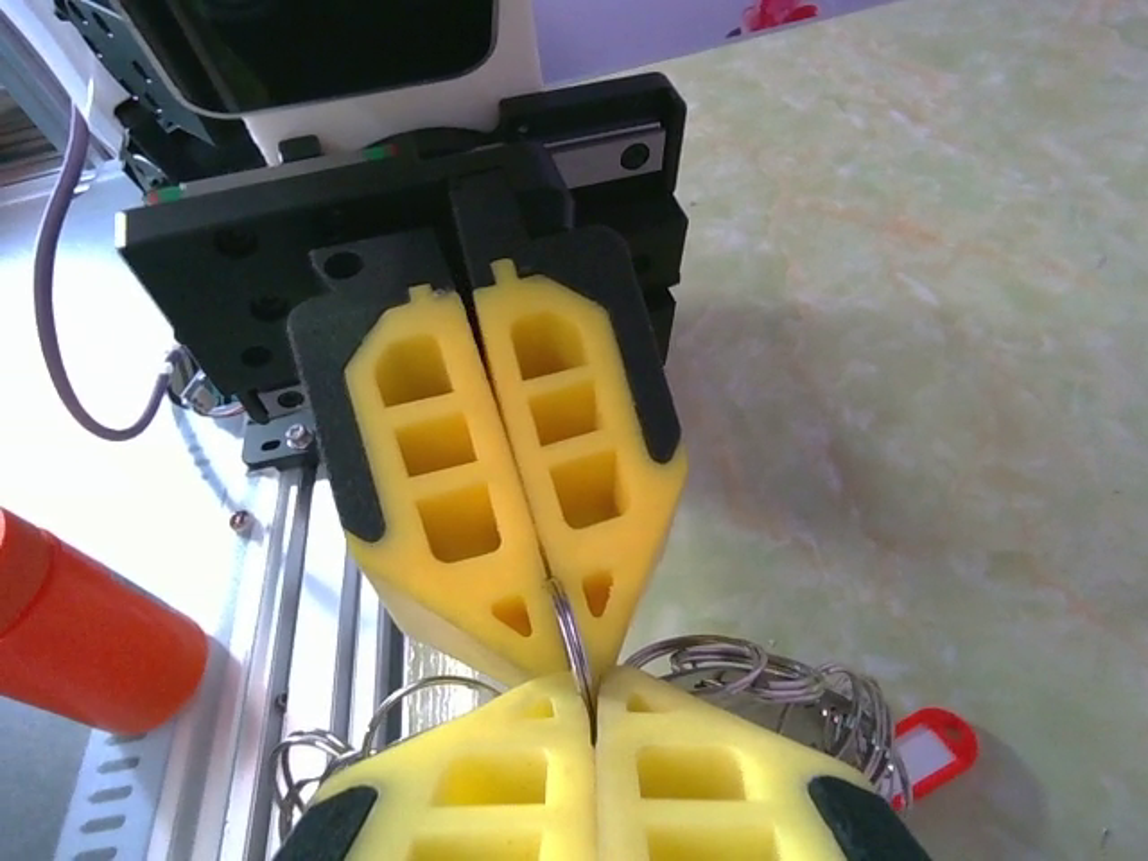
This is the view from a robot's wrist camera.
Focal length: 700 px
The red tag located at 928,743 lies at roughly 23.1 cm from the camera.
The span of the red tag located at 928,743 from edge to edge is 2.5 cm.
